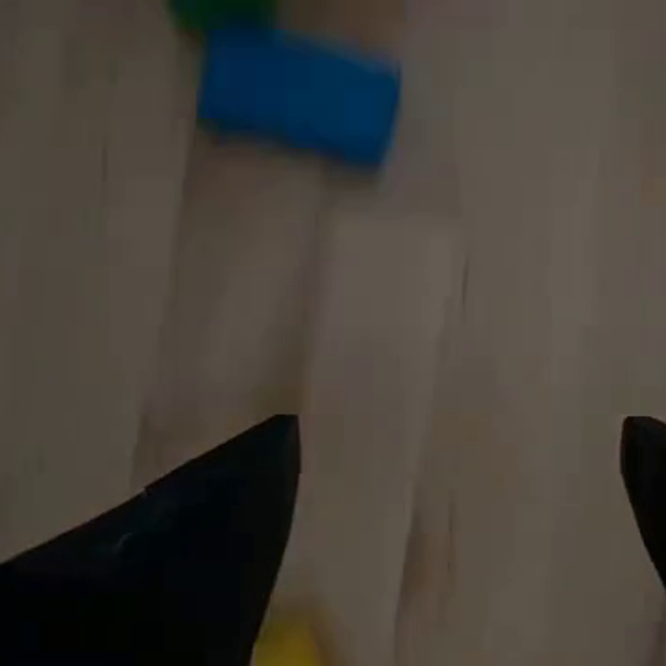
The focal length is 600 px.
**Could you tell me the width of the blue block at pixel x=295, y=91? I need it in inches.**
1.2 in

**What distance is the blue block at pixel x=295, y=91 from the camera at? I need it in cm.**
18.6 cm

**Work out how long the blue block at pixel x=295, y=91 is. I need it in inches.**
2.4 in

